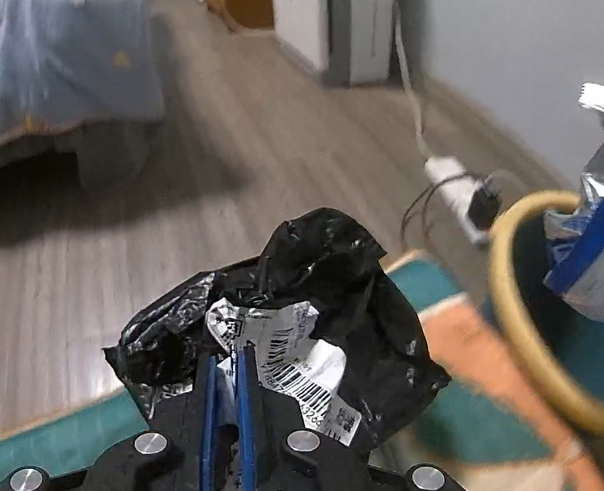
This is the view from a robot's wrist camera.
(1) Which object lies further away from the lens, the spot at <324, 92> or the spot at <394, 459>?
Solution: The spot at <324, 92>
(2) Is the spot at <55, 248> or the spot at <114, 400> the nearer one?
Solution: The spot at <114, 400>
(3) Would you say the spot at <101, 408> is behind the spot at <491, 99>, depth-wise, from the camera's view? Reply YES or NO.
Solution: NO
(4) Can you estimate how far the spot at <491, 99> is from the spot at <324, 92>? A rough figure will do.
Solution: Approx. 46 cm
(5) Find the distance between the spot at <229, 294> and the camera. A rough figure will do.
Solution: Approx. 14 cm
